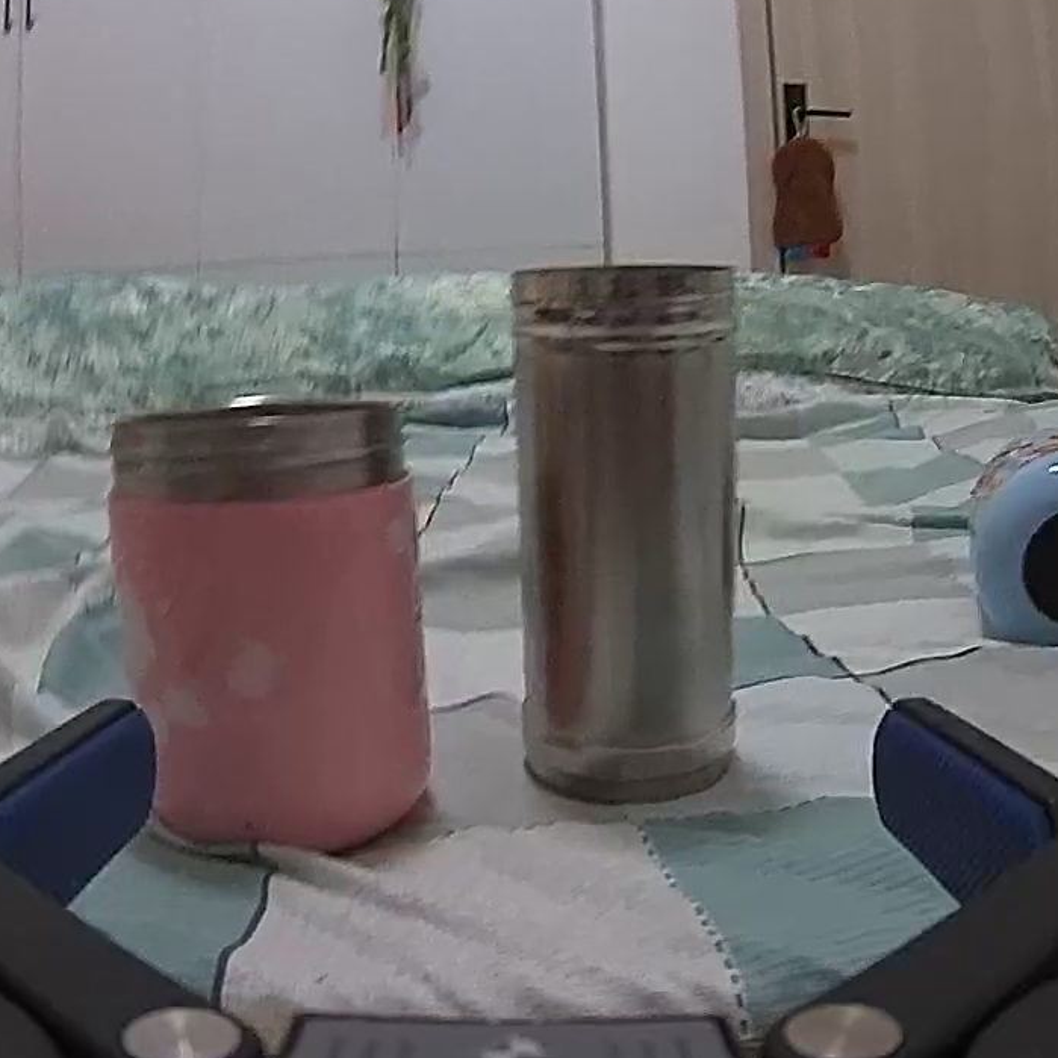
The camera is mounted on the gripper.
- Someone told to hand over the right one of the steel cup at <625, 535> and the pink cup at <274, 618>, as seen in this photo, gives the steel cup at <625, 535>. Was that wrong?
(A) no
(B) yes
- (A)
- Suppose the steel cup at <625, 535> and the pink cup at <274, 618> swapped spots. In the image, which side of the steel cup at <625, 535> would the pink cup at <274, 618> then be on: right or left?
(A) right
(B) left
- (A)
